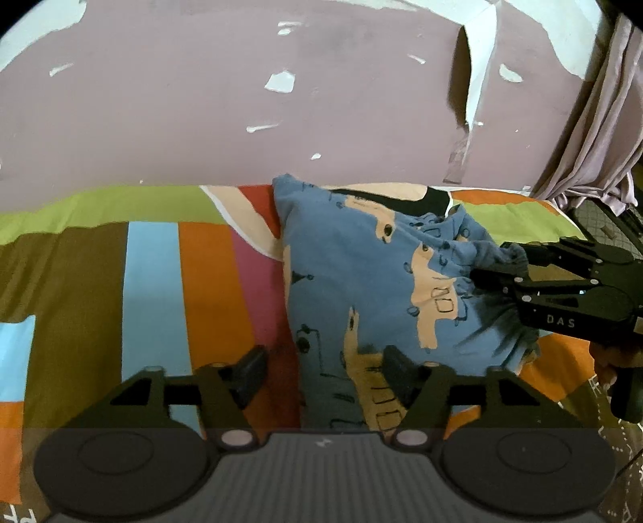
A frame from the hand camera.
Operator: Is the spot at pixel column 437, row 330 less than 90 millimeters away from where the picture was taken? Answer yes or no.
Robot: no
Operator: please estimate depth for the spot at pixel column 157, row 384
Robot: about 79 millimeters
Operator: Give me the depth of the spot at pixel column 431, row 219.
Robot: about 279 millimeters
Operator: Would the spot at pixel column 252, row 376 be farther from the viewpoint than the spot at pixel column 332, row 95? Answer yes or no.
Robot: no
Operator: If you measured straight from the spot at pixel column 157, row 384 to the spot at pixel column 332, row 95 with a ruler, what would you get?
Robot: about 295 millimeters
